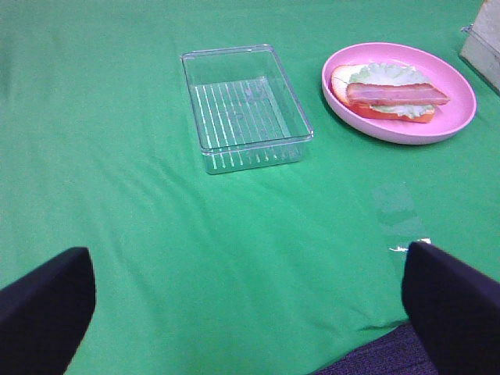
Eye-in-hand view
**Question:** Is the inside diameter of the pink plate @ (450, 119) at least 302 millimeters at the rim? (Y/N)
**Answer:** N.

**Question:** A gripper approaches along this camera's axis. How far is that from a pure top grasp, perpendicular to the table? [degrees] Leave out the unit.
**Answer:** 37

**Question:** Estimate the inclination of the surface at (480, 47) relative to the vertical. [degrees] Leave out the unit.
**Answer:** 9

